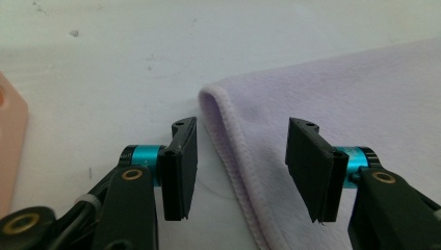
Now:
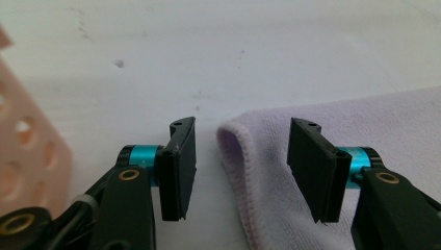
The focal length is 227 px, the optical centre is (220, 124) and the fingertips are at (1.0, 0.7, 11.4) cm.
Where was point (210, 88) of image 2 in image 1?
[163, 51]
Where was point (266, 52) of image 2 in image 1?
[218, 20]
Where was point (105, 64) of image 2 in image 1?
[60, 33]
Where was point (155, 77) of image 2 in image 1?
[110, 44]
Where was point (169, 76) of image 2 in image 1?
[123, 43]
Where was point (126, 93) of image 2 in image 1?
[81, 58]
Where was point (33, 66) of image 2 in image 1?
out of view
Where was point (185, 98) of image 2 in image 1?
[139, 61]
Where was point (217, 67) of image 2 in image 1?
[170, 34]
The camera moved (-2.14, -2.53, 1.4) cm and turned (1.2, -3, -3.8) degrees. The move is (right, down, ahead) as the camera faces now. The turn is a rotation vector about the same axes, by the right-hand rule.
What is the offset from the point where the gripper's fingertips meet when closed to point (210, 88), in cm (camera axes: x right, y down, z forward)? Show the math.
Match in image 1: (163, 51)
Lens distortion: small
Corrected for the turn = (163, 51) rotated by (-1.2, 3, 3.8) degrees = (180, 54)
Disparity in y = 54 - 88 = -34 px
Pixels from centre = 54 - 124 = -70 px
Depth = (focal length · move down - pixels from centre · move ahead) / disparity = (227 · (-2.53) - (-70) · 1.4) / (-34) = (-574.31 - (-98)) / (-34) = -476.31 / (-34) = 14.0 cm
Right of the camera = (x - centre x) · depth / focal length = (210 - 220) · 14.0 / 227 = -0.6 cm
Down from the camera = (y - centre y) · depth / focal length = (88 - 124) · 14.0 / 227 = -2.2 cm
Offset = (right, down, depth) - fingertips = (-0.6, -2.2, 14.0) - (1.0, 0.7, 11.4) = (-1.6, -2.9, 2.6) cm
Between the fingers? no
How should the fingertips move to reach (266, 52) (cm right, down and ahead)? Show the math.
Match in image 1: (218, 20)
Lens distortion: small
Corrected for the turn = (218, 20) rotated by (-1.2, 3, 3.8) degrees = (237, 26)
Disparity in x = 237 - 266 = -29 px
Pixels from centre = 237 - 220 = 17 px
Depth = (focal length · move right - pixels from centre · move ahead) / disparity = (227 · (-2.14) - 17 · 1.4) / (-29) = (-485.78 - 23.8) / (-29) = -509.58 / (-29) = 17.6 cm
Right of the camera = (x - centre x) · depth / focal length = (266 - 220) · 17.6 / 227 = 3.6 cm
Down from the camera = (y - centre y) · depth / focal length = (52 - 124) · 17.6 / 227 = -5.6 cm
Offset = (right, down, depth) - fingertips = (3.6, -5.6, 17.6) - (1.0, 0.7, 11.4) = (2.6, -6.3, 6.2) cm
Between the fingers? no
